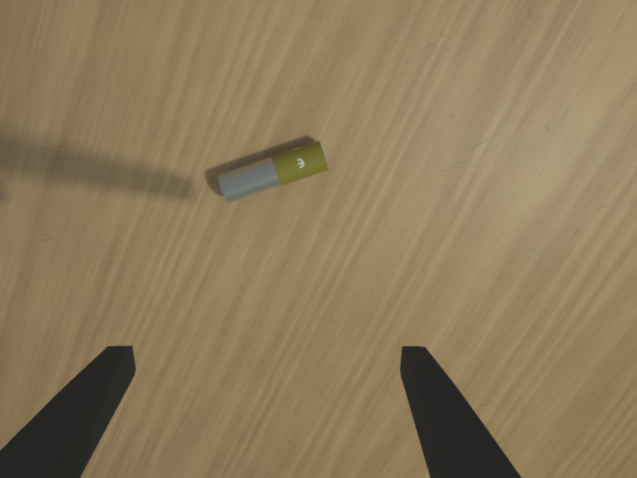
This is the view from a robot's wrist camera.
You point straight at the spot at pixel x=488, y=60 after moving ten centimetres right and eight centimetres up.
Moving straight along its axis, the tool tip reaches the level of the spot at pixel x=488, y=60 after twelve centimetres.
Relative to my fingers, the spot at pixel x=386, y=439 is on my right.
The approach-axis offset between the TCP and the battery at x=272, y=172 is ten centimetres.
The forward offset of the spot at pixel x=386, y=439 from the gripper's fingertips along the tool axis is twelve centimetres.
